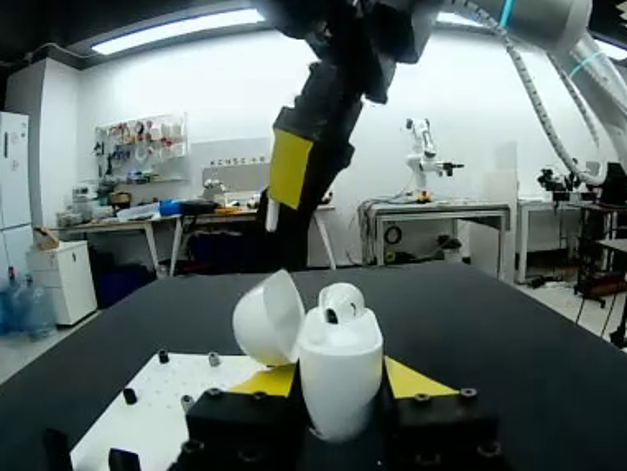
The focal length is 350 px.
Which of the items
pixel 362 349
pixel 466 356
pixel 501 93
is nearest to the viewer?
pixel 362 349

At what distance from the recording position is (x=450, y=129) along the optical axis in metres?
2.951

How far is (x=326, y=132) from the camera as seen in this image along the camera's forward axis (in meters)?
0.166

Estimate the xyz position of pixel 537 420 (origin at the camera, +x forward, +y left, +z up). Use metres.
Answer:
(0.201, -0.170, -0.148)

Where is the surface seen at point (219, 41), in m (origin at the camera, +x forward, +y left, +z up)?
(3.012, 0.982, 1.920)

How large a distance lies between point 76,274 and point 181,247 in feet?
3.195

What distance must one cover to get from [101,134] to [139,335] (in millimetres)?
3656

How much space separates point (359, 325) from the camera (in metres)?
0.118

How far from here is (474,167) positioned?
9.704 feet

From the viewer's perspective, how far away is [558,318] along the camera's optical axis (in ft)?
1.205

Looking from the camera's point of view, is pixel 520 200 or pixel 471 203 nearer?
pixel 471 203

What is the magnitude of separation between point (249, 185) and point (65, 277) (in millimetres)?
1819

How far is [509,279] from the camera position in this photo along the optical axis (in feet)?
8.386

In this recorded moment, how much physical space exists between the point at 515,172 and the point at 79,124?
14.650 ft

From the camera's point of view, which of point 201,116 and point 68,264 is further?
point 201,116

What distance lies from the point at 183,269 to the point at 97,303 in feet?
3.016

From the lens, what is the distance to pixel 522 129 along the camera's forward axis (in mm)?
2887

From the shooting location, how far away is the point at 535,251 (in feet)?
9.739

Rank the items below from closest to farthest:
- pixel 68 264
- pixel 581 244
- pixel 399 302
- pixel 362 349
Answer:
pixel 362 349 → pixel 399 302 → pixel 68 264 → pixel 581 244

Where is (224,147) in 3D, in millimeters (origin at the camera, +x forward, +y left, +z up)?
(3107, 840, 815)

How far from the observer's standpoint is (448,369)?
1.001ft

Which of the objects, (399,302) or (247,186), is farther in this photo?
(247,186)

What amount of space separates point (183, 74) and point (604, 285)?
429.9cm
